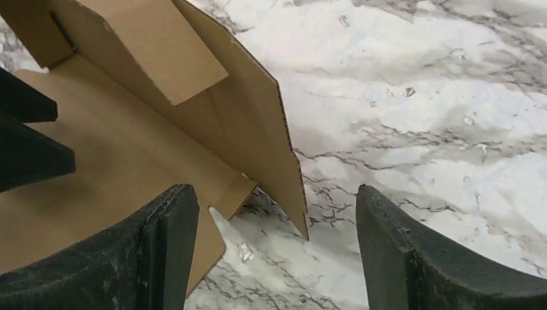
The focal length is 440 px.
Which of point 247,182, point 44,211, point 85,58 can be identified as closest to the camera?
point 247,182

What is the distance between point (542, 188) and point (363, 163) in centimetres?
9.9

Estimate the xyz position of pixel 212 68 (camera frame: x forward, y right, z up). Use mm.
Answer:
(164, -23, 33)

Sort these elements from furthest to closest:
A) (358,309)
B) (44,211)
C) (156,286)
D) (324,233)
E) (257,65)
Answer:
(44,211), (324,233), (358,309), (257,65), (156,286)

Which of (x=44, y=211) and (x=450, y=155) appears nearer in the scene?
(x=450, y=155)

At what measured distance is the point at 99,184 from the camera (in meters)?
0.295

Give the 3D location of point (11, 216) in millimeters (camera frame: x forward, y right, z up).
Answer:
(296, -173, -41)

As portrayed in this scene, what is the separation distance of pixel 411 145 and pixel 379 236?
17.0 cm

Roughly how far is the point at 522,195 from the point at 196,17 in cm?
19.7

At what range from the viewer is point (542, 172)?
240 mm

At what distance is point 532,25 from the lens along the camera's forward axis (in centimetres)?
28.7

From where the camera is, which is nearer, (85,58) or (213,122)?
(213,122)

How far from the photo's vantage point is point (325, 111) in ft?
0.944

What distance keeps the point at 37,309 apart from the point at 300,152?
22.5 centimetres

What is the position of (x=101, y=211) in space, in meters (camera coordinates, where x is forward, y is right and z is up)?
(0.286, -0.110, -0.036)

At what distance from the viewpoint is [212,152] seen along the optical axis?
288mm

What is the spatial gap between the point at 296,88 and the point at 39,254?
195 millimetres

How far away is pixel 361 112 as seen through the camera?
28.2 cm

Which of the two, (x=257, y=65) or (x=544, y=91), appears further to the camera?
(x=544, y=91)

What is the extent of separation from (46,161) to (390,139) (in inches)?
7.57

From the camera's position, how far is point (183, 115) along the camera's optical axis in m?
0.278

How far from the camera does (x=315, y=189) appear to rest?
0.865 ft

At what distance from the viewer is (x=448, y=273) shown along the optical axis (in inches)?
2.89
